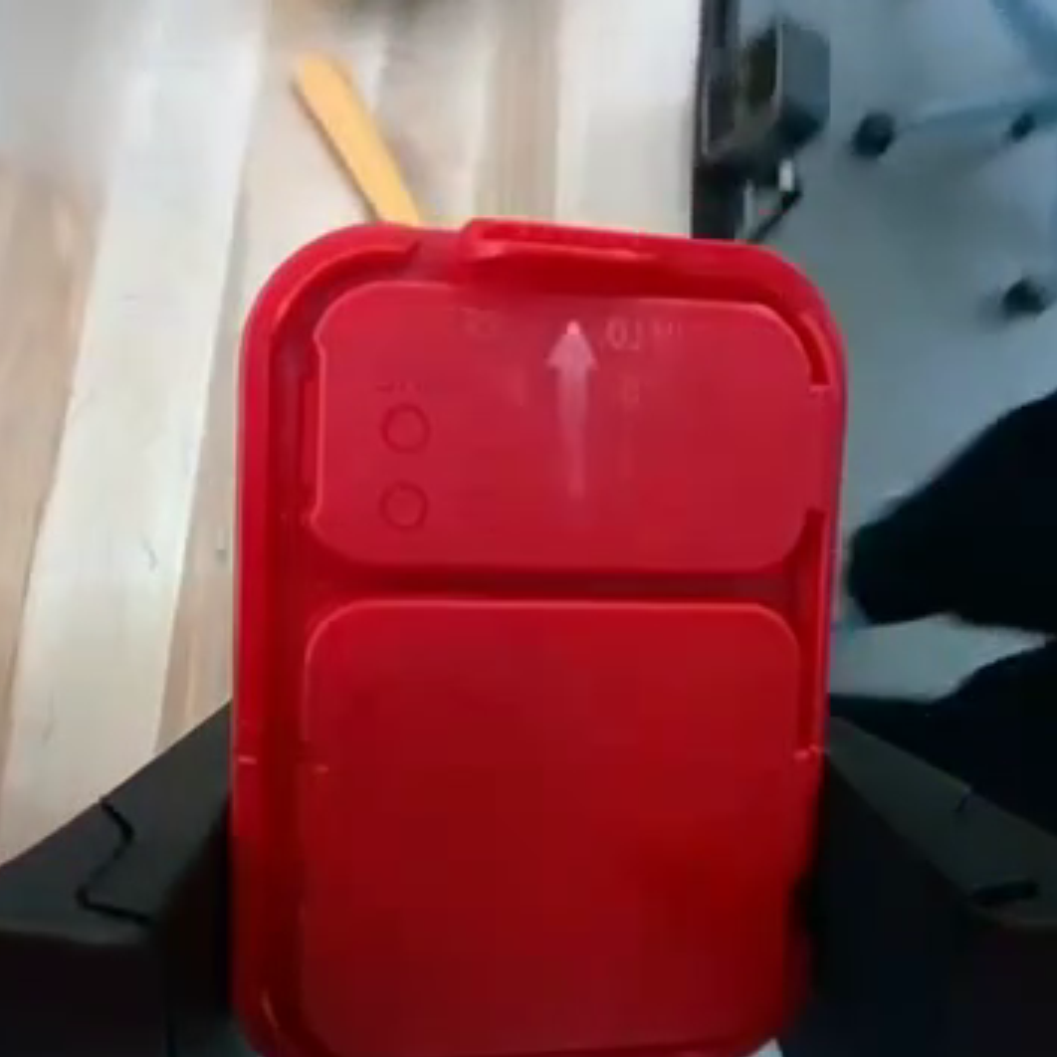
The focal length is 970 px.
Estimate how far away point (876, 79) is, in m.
1.63
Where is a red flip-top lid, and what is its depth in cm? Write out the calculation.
Location: (535, 625)
Edges: (236, 643), (824, 654)
Apparent span = √((824 − 236)² + (654 − 643)²) = 588 px
Physical span ≈ 4.6 cm
Depth = focal length × physical span ÷ apparent span = 970 × 4.6 ÷ 588 = 7.6 cm
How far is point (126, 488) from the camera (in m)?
0.32
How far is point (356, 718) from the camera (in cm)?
7.1
